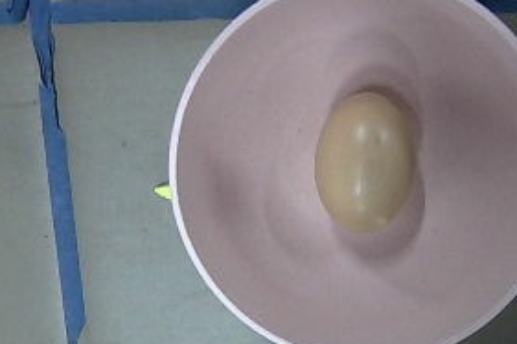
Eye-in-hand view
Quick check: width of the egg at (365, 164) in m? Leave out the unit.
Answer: 0.042
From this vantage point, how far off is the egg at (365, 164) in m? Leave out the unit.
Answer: 0.350
